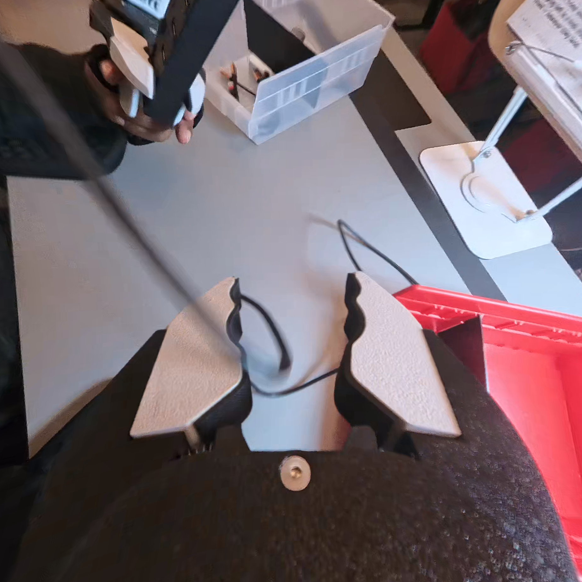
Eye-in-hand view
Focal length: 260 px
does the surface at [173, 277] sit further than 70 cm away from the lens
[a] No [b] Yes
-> [a]
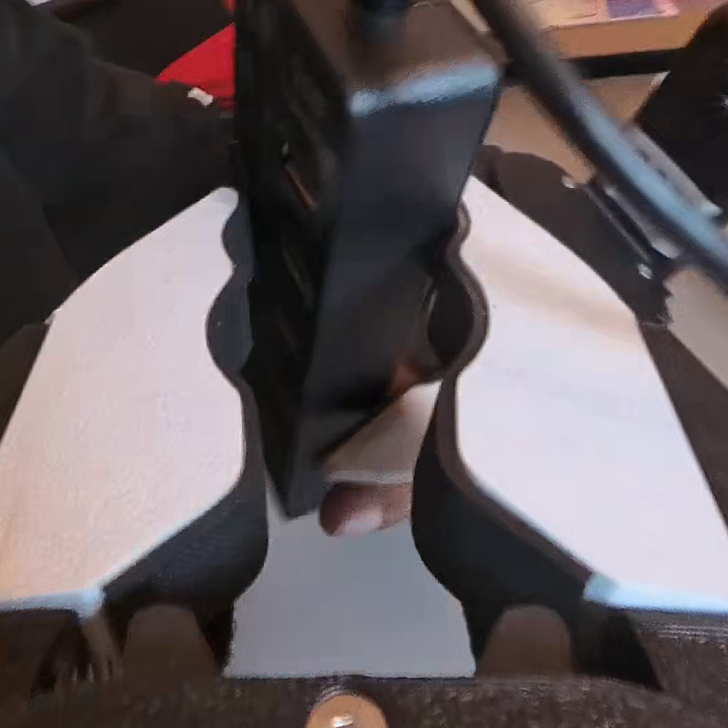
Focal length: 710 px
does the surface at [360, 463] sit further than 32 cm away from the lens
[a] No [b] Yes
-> [a]
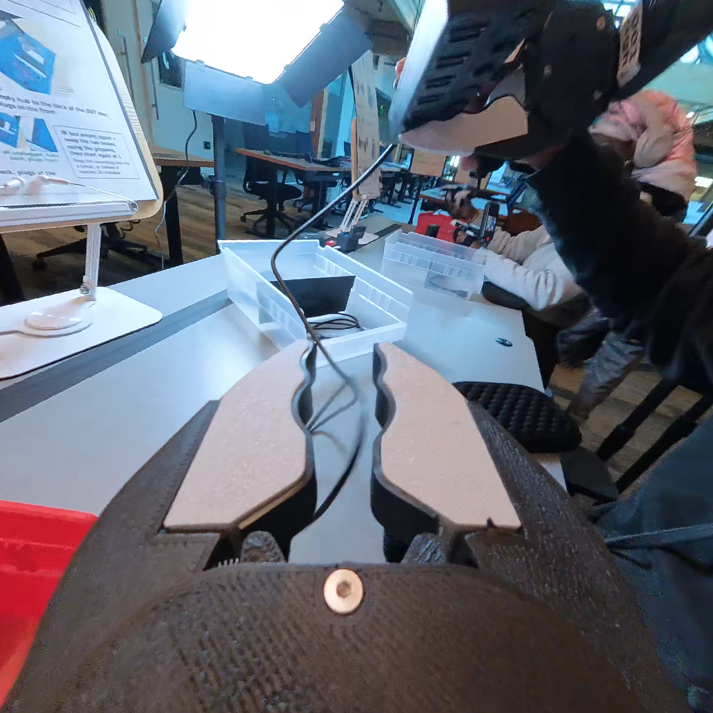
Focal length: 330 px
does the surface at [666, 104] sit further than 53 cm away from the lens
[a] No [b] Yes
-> [b]
